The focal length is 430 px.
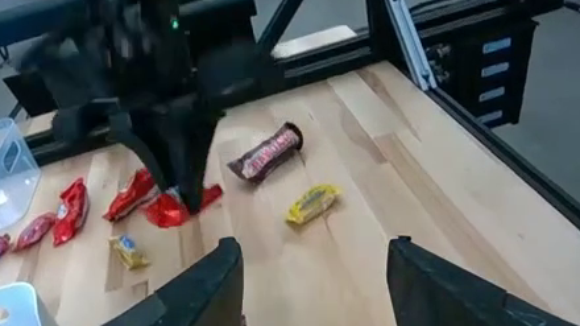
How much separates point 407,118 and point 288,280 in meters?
0.260

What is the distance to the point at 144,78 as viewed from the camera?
0.282 m

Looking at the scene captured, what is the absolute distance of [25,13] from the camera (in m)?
0.805

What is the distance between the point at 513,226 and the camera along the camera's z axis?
1.186 feet

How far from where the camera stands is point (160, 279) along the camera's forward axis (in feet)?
1.274

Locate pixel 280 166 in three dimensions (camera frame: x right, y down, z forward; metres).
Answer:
(-0.012, 0.005, 0.488)

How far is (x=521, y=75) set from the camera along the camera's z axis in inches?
27.58

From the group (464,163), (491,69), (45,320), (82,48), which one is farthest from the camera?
(491,69)

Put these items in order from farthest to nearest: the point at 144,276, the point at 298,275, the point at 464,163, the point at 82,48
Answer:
the point at 464,163 → the point at 144,276 → the point at 298,275 → the point at 82,48

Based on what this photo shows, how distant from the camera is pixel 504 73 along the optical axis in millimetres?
690

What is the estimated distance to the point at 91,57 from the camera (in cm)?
24.2

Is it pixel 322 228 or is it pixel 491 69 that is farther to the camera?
pixel 491 69

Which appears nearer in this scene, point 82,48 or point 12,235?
point 82,48

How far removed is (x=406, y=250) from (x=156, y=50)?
0.233 meters

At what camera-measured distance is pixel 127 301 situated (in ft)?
1.228

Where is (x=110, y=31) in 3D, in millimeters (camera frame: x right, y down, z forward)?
(-104, -76, 246)

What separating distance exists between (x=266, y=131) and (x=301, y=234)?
7.61 inches

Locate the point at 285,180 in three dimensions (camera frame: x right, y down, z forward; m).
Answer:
(-0.006, 0.019, 0.469)

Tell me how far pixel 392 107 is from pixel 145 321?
0.508 meters

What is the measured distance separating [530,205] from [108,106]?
13.92 inches

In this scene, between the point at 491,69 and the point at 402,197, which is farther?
the point at 491,69

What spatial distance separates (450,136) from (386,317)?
0.235 metres

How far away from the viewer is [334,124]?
1.759ft
